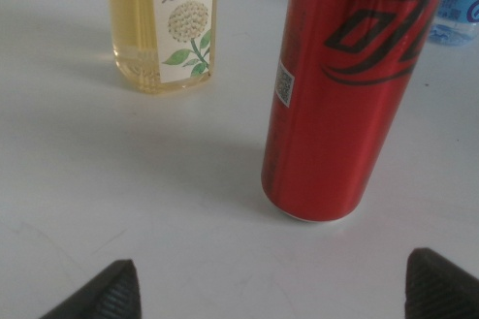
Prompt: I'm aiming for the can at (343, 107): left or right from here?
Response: right

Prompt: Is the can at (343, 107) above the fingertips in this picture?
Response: yes

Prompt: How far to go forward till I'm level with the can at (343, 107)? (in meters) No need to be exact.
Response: 0.08

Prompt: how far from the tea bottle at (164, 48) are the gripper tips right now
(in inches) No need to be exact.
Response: 8

